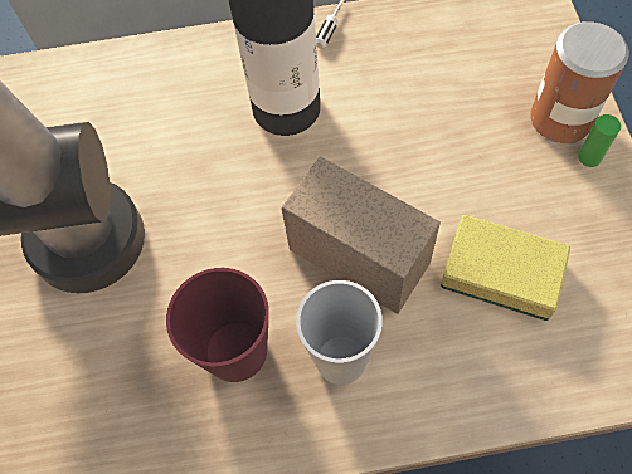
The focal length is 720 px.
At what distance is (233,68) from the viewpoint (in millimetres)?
822

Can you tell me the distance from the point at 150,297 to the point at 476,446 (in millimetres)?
335

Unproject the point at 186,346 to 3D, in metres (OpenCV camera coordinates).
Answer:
(-0.109, 0.092, 0.614)

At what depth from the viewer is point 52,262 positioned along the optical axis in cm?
69.0

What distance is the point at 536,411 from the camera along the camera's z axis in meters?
0.65

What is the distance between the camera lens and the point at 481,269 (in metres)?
0.67

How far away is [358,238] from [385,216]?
0.03 meters

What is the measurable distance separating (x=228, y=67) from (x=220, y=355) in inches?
13.33

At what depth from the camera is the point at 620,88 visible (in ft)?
5.14

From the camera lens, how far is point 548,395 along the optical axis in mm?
651

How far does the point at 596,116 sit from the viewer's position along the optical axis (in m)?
0.72

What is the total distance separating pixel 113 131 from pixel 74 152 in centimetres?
22.1

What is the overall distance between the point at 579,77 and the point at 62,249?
50.5 cm

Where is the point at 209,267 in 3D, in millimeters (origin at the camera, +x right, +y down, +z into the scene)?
(-106, 30, 719)

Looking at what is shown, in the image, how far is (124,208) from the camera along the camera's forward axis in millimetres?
712

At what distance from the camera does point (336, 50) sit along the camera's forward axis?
2.710 feet

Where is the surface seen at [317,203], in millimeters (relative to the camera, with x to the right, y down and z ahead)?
(2, -30, 637)
